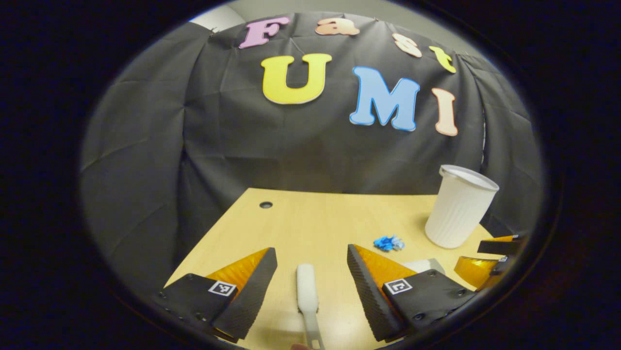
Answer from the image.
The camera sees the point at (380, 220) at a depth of 52 cm.
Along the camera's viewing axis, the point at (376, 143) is 69 cm out.
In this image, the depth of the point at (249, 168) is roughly 76 cm.
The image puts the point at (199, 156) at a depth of 75 cm.
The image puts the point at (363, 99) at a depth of 62 cm.
